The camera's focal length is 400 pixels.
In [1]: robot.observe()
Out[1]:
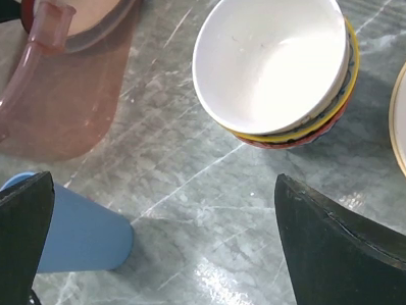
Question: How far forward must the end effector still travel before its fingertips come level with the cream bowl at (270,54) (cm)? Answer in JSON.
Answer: {"value_cm": 17.0}

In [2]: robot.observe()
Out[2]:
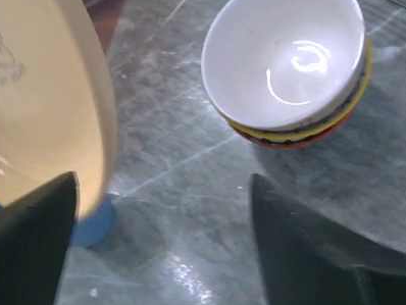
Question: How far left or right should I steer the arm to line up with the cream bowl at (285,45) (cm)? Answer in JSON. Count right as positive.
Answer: {"right_cm": 9.3}

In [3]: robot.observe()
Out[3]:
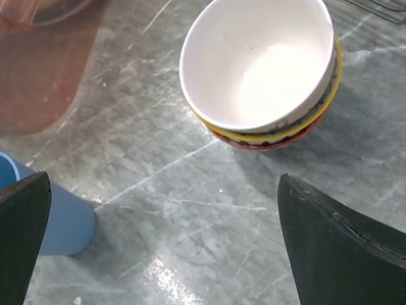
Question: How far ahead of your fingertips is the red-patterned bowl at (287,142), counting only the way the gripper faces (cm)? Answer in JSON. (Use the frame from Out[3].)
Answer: {"value_cm": 11.7}

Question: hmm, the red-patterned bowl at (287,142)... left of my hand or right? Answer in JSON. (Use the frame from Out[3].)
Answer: {"value": "right"}

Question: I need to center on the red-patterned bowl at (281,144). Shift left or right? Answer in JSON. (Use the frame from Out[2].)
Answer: {"value": "right"}

